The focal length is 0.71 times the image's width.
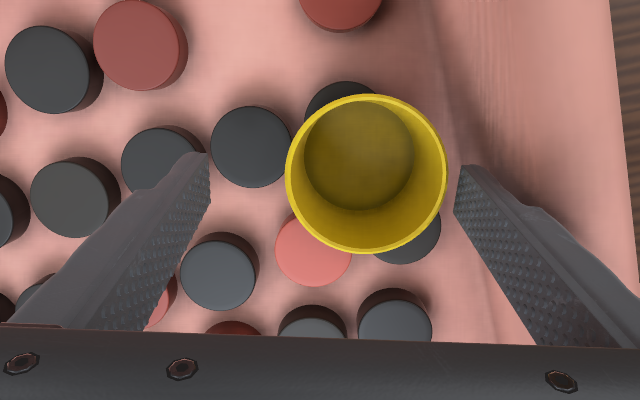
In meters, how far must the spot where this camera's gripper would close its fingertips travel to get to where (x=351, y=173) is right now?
0.043

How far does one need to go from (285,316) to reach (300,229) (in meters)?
0.067

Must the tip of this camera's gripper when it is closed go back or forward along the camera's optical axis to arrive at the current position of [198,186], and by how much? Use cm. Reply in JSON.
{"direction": "back", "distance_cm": 2.2}

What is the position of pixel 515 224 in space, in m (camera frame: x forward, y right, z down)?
(0.150, 0.063, 0.008)

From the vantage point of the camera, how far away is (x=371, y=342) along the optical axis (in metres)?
0.078

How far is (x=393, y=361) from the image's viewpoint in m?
0.074

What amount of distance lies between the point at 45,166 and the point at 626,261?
283mm

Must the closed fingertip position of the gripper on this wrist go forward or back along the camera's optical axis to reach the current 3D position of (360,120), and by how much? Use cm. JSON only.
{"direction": "forward", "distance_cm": 3.4}

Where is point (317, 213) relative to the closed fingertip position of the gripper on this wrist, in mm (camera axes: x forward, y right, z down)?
(16, -7, 14)

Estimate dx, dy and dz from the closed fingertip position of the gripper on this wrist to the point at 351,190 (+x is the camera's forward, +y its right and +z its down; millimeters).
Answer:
(43, 11, 2)

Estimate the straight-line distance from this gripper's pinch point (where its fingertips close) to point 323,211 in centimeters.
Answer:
2.9

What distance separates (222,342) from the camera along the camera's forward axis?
0.076 m

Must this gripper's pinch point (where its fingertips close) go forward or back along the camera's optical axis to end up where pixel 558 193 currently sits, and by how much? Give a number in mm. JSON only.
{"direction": "back", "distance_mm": 50}

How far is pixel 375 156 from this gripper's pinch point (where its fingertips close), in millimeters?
48

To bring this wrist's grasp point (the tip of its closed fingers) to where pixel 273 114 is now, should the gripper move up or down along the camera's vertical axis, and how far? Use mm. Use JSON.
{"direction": "up", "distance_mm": 39}

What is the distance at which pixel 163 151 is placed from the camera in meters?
0.257

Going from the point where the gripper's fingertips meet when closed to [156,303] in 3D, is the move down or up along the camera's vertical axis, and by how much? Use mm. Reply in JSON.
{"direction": "down", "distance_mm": 38}

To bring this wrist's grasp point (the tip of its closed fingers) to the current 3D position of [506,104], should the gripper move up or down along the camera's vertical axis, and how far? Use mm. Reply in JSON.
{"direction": "up", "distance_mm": 28}

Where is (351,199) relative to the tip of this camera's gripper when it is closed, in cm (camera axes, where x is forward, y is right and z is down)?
(4.5, 1.1, 0.7)

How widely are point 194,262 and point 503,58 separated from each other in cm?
19.8
